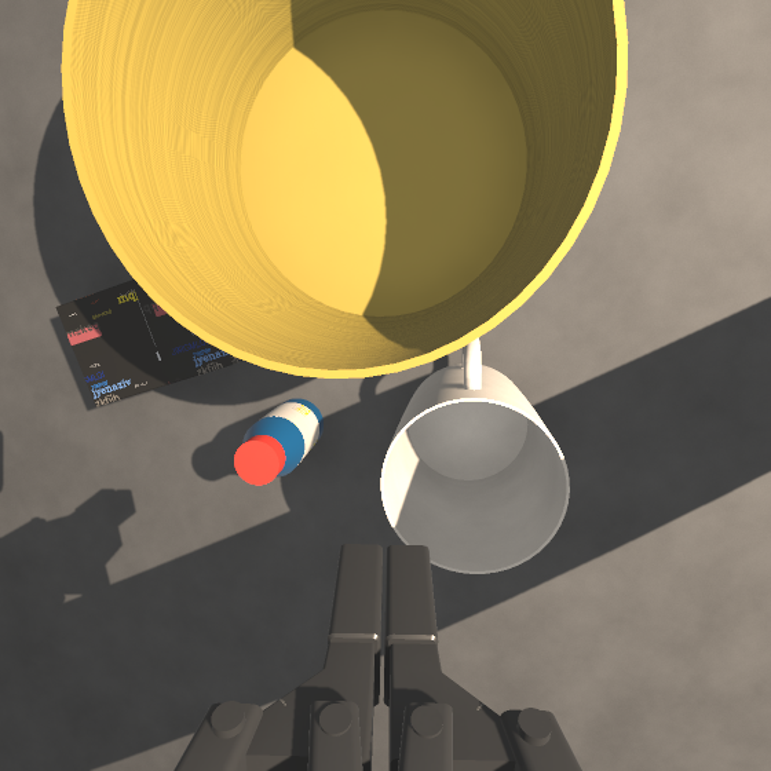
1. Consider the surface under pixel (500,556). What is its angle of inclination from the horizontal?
90°
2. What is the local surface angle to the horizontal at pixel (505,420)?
0°
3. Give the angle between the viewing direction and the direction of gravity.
13°
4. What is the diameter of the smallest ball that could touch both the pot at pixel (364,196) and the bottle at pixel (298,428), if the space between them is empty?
2.6 inches
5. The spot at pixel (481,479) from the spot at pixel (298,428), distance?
5.9 inches
